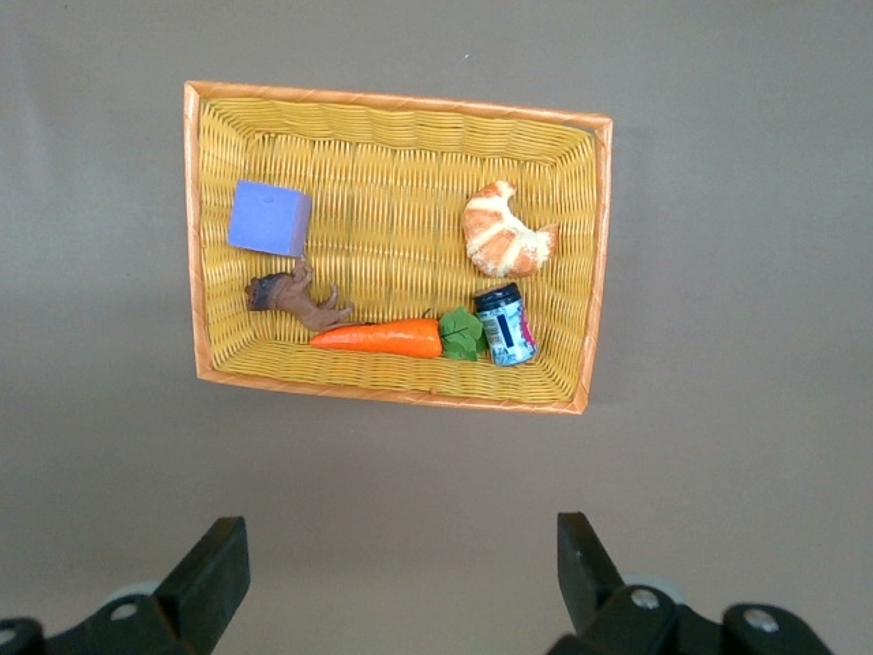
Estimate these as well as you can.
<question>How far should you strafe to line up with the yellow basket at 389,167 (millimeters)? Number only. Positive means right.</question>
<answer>-37</answer>
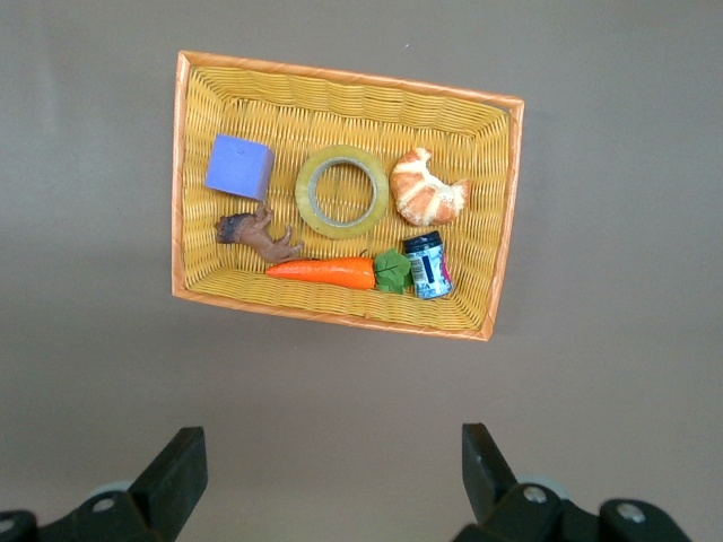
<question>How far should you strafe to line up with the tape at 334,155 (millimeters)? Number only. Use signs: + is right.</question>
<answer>-21</answer>
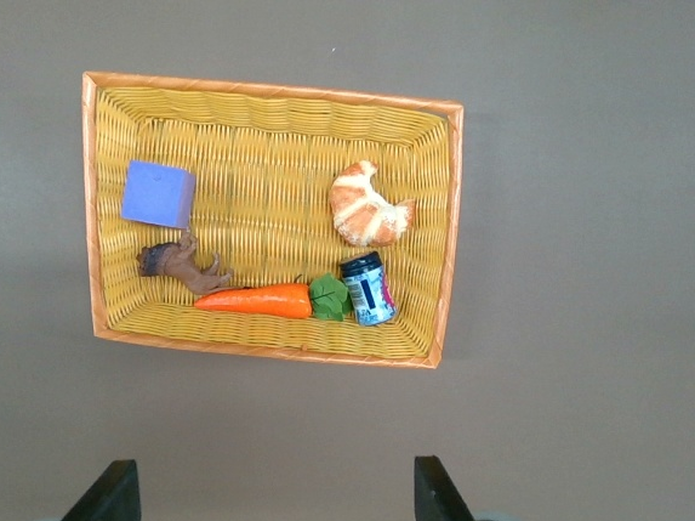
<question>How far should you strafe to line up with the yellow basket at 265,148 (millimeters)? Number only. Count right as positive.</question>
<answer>-37</answer>
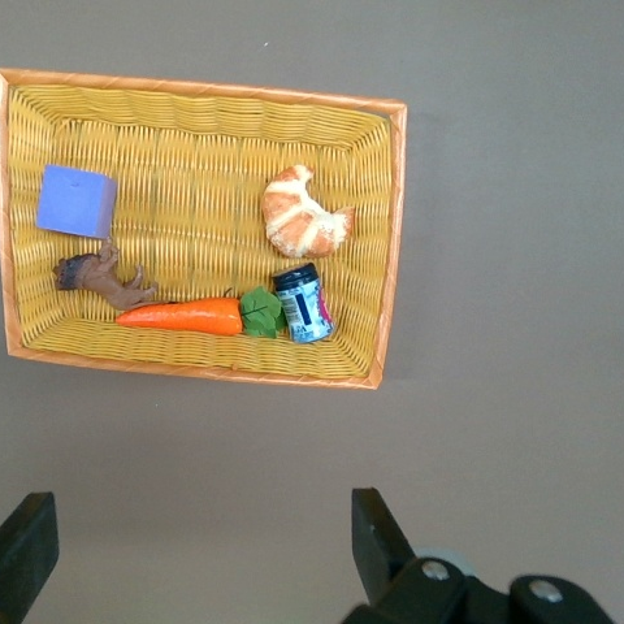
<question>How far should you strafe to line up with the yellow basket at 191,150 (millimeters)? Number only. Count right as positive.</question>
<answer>-37</answer>
